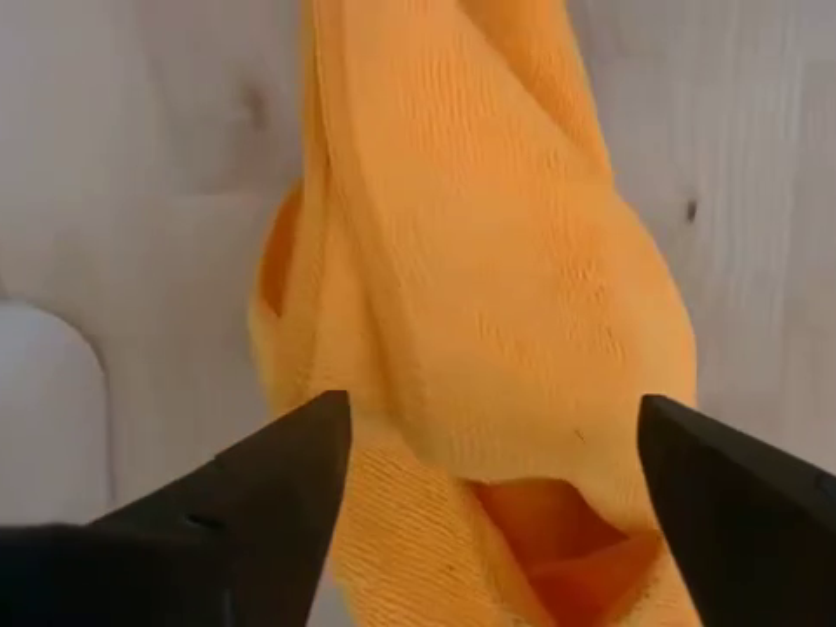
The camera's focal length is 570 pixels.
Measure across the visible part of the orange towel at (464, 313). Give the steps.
Real size ≈ 11.0 cm
Edges: (249, 316), (685, 311)
Size in the image = sqrt((685 - 249)^2 + (316 - 311)^2) = 436 px
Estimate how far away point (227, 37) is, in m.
0.149
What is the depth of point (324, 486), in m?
0.088
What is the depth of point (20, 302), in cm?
15.5
